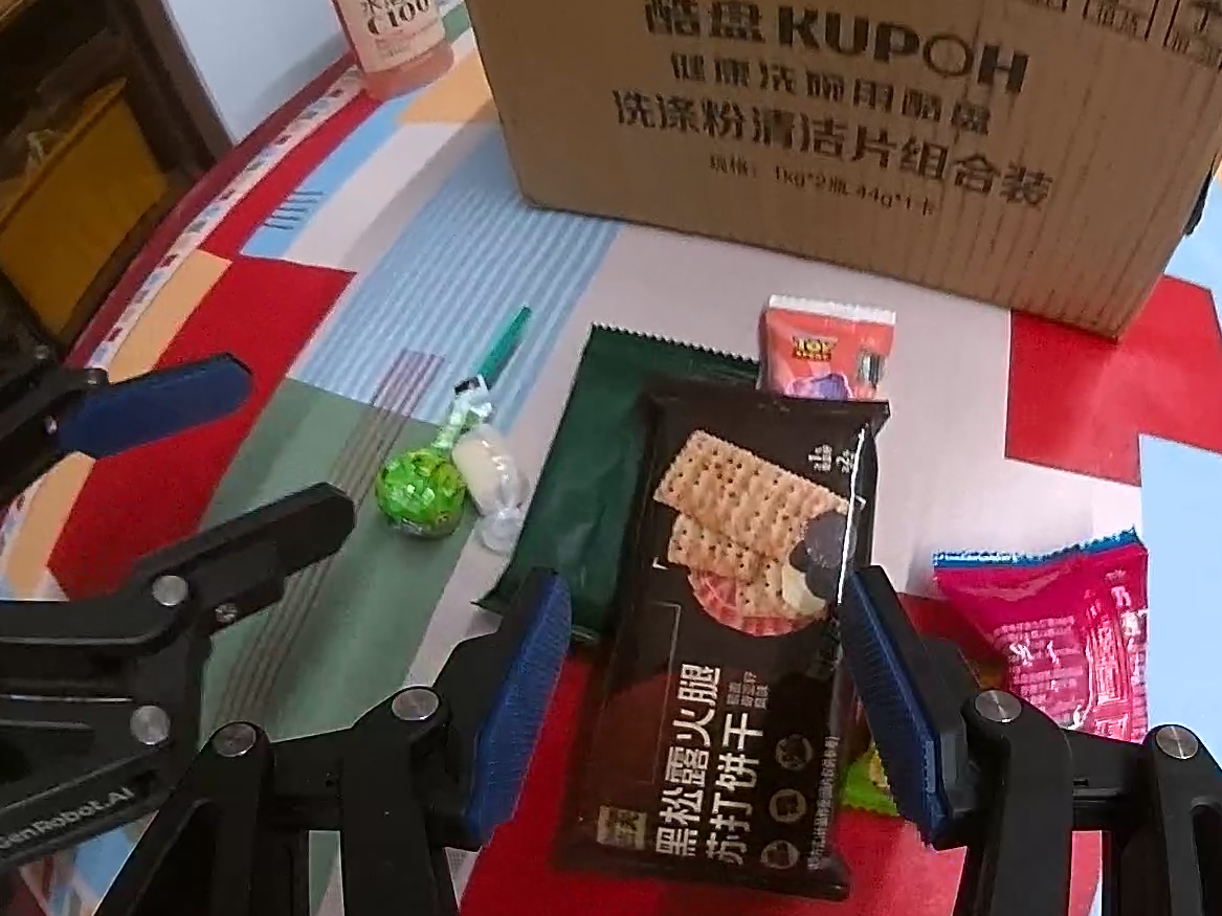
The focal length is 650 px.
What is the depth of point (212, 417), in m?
0.138
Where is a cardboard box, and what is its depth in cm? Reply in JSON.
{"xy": [853, 43], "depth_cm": 14.2}
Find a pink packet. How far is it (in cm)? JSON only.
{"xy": [1073, 645], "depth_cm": 11.5}
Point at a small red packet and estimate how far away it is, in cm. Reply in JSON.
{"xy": [827, 352], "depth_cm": 18.4}
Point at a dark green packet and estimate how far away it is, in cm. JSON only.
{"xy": [597, 483], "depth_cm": 16.5}
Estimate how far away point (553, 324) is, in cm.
21.3
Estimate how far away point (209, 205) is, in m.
0.298
